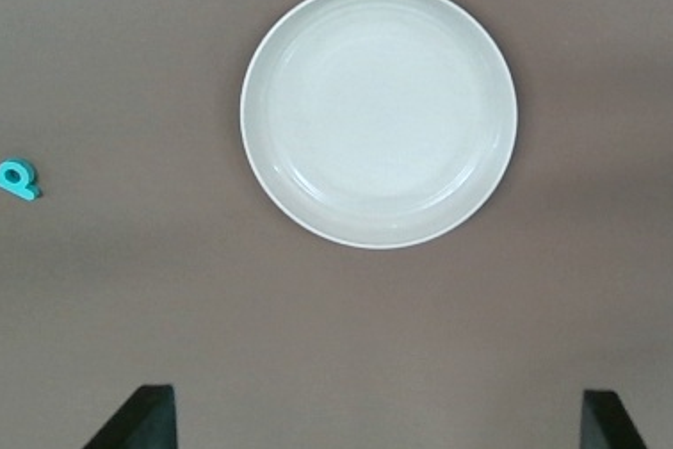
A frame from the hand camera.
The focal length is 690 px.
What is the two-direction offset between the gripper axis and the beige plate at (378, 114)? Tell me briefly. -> Shift 24 mm left and 48 mm up.
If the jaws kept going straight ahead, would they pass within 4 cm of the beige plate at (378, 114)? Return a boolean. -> False
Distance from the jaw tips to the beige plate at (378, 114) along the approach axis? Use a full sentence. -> The fingertips would come level with the beige plate at (378, 114) after a forward move of 359 mm.
